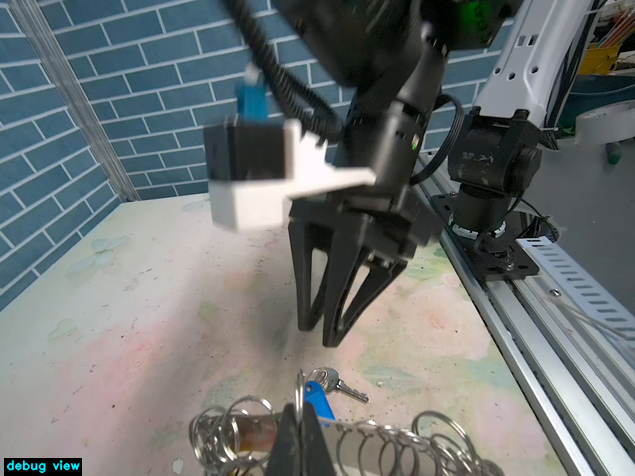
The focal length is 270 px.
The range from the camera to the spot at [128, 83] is fifty-nine centimetres.
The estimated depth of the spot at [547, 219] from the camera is forty-three centimetres.
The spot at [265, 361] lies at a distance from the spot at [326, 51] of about twenty-seven centimetres.
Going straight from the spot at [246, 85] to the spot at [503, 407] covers thirty centimetres.
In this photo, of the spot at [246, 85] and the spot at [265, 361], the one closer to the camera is the spot at [246, 85].
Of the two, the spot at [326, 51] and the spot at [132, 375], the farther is the spot at [132, 375].
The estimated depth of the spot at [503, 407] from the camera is twenty-three centimetres.
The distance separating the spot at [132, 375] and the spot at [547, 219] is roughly sixty centimetres.
